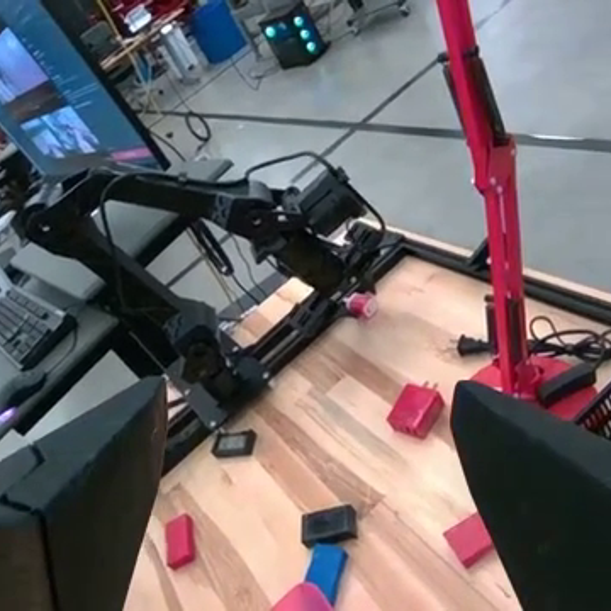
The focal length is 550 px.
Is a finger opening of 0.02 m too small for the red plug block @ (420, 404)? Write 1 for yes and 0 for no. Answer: 1
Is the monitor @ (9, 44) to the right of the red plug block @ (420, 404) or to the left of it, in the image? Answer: left
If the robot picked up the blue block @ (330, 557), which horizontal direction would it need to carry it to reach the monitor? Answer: left
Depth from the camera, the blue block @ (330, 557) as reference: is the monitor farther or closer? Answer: farther
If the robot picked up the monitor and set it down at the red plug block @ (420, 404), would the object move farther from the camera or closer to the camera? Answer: closer
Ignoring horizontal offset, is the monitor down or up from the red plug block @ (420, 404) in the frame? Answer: up
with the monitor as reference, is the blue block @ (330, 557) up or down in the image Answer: down
